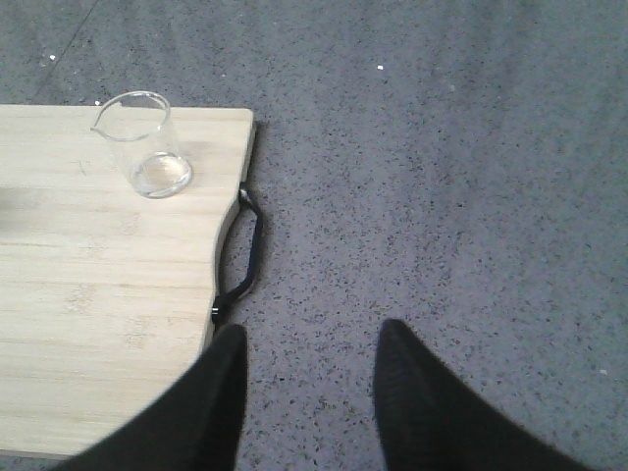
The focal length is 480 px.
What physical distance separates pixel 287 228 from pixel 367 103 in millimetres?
155

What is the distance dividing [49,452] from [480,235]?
290mm

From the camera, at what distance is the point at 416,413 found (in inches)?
3.32

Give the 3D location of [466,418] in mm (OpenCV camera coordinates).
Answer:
(23, 30, 75)

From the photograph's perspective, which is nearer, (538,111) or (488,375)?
(488,375)

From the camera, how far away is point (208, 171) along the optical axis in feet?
1.197

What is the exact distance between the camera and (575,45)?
0.478 metres

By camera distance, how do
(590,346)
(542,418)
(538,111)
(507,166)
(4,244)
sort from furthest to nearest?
(538,111) → (507,166) → (4,244) → (590,346) → (542,418)

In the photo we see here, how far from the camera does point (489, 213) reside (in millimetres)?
353

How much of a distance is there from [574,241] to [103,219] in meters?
0.329

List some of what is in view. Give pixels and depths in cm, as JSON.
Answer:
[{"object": "black handle", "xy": [257, 238], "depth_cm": 33.1}]

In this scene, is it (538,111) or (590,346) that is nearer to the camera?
(590,346)

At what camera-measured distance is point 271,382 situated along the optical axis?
0.282m

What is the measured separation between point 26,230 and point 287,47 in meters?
0.296

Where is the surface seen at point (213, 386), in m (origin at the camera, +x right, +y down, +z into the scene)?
(-0.018, 0.028, 0.084)

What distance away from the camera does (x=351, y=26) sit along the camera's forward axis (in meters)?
0.512

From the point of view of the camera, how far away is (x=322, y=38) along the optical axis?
50.0 cm

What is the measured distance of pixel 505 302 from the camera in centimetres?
30.9
